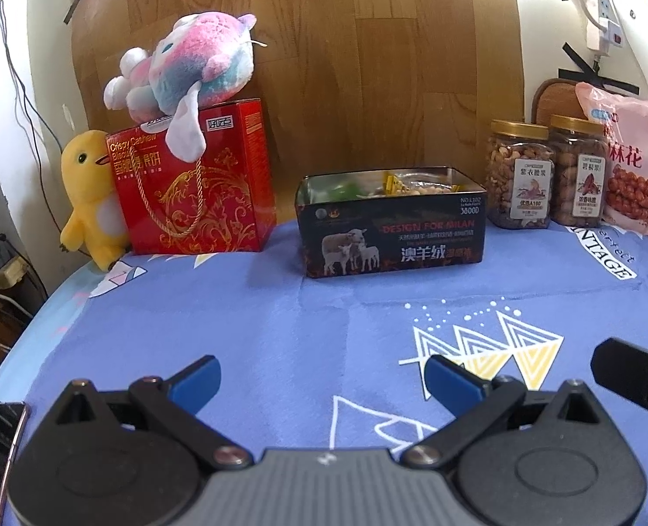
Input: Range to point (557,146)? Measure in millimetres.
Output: Approximately 369 millimetres.
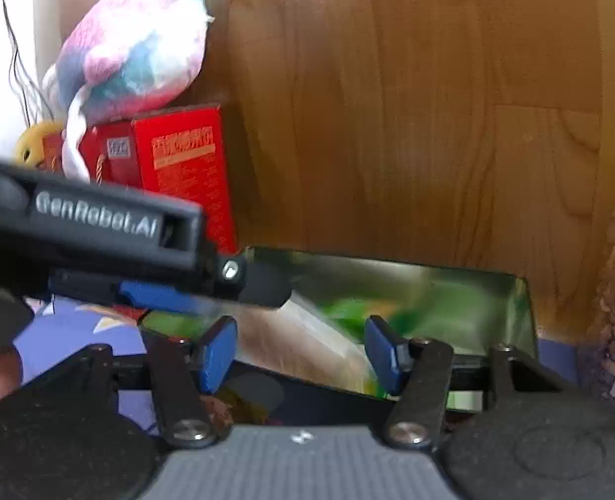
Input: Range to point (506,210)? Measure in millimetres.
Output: Approximately 268 millimetres.
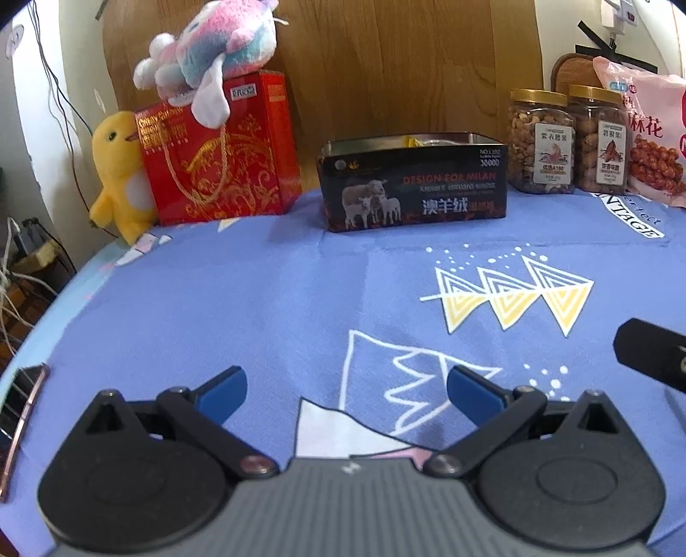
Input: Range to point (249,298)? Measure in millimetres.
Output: Approximately 257 millimetres.
